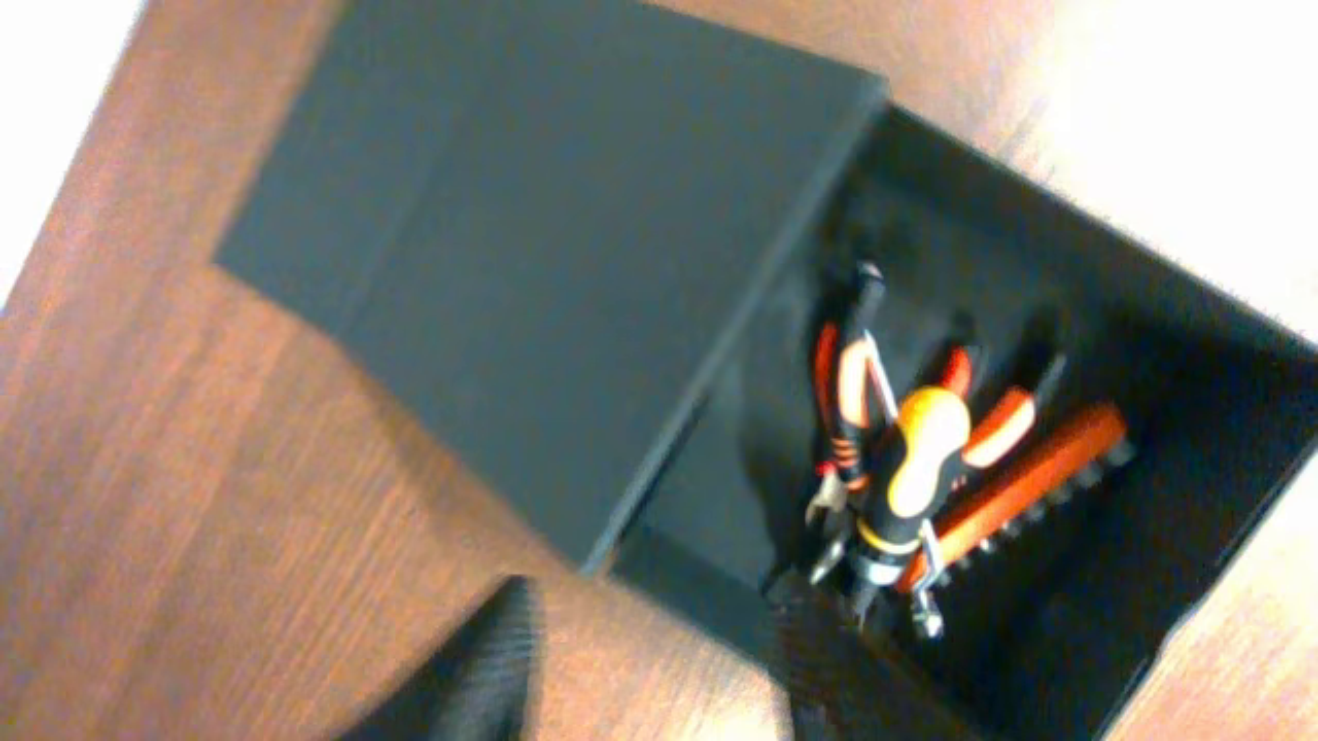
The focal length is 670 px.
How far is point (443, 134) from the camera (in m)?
0.32
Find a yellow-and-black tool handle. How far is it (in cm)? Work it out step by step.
Location: (927, 435)
Endpoints: (872, 465), (940, 495)
Size in pixels = √((940 − 872)² + (495 − 465)²) = 74 px
Real size ≈ 2.7 cm
Depth = focal length × real size / size in pixels = 670 × 2.7 / 74 = 24.4 cm
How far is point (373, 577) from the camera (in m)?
0.34
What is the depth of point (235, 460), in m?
0.34
